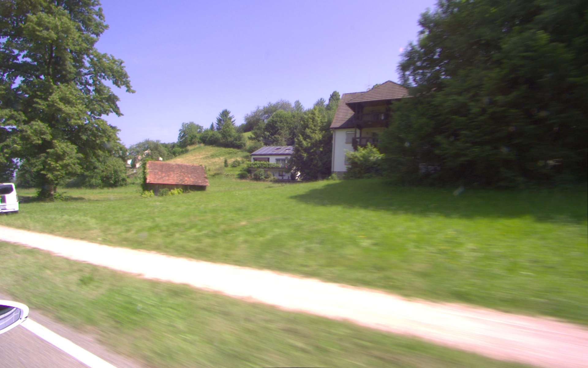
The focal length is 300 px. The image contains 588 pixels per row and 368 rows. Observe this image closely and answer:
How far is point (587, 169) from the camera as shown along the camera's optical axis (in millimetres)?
14598

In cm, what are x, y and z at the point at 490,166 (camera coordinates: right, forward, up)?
(1095, 1682, 122)

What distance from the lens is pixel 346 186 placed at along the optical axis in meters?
24.8

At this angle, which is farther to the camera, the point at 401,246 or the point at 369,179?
the point at 369,179

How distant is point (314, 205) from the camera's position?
17.0 metres

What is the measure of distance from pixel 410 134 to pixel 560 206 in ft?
32.6

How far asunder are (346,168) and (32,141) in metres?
30.4

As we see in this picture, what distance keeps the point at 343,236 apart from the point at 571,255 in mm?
4793

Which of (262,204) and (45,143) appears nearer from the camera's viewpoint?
(262,204)

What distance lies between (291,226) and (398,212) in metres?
5.06

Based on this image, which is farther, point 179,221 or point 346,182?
point 346,182

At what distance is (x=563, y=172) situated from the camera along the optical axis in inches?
496

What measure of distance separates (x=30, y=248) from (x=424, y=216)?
39.8ft

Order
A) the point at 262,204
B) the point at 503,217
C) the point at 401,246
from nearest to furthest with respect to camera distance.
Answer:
the point at 401,246, the point at 503,217, the point at 262,204

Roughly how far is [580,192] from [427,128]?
713 cm

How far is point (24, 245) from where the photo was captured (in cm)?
825

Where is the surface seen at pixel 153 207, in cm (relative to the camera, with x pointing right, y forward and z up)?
(-883, 1887, -107)

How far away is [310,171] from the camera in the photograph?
1726 inches

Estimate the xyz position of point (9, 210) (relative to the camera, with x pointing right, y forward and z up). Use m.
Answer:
(-17.09, 18.04, -1.19)

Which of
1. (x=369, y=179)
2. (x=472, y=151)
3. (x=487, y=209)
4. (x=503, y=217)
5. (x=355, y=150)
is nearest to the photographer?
(x=503, y=217)

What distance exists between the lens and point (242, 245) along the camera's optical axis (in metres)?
8.11

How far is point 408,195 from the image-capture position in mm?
16699

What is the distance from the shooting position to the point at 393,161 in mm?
19764
